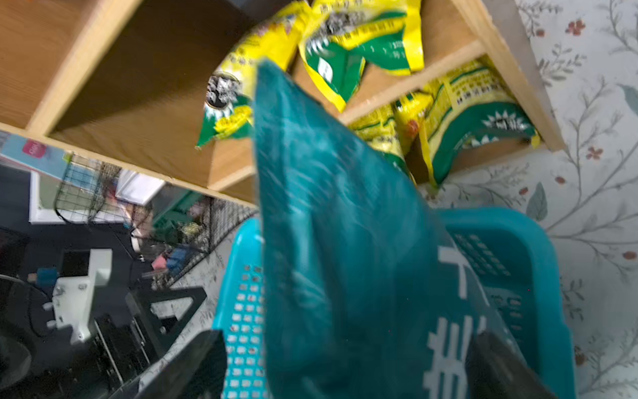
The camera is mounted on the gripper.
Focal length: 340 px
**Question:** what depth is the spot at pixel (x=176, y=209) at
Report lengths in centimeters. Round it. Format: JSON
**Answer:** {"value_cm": 58}

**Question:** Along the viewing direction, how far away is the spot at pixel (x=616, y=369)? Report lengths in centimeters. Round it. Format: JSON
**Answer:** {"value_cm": 24}

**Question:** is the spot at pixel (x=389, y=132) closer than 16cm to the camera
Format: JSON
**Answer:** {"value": false}

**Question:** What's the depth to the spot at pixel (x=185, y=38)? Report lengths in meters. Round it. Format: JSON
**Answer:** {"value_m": 0.39}

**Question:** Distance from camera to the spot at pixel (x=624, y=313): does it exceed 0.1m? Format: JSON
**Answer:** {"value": true}

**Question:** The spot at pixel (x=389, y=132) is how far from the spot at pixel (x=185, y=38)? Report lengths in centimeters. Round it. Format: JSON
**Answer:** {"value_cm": 26}

